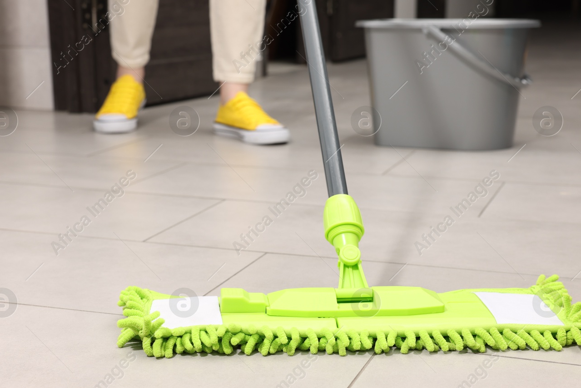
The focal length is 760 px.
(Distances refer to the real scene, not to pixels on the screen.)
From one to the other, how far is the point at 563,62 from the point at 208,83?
2.04 metres

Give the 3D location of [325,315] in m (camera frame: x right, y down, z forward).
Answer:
(0.03, 0.11, 0.72)

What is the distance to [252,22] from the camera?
1938mm

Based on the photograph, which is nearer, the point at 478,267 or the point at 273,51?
the point at 478,267

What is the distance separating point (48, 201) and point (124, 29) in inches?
35.1

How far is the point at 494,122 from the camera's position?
5.92ft

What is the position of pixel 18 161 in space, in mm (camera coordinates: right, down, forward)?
(-598, -71, 1670)

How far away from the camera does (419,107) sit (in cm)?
181

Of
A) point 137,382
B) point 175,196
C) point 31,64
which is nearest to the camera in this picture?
point 137,382

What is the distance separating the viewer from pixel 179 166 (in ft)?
5.35

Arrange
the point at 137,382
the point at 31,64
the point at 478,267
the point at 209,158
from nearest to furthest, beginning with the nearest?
the point at 137,382
the point at 478,267
the point at 209,158
the point at 31,64

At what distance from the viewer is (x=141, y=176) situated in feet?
5.03

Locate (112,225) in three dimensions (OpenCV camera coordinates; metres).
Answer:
(-0.27, 0.05, 1.17)

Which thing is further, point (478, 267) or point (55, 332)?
point (478, 267)

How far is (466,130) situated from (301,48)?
291 centimetres

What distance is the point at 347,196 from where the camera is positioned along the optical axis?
2.65 ft

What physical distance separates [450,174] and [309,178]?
0.29m

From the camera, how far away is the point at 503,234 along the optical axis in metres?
1.14

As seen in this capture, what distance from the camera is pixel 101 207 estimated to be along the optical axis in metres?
1.28

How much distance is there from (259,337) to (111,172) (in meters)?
0.95

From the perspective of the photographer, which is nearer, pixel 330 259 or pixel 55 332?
pixel 55 332

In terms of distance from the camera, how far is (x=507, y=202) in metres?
1.34

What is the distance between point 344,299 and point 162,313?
6.9 inches
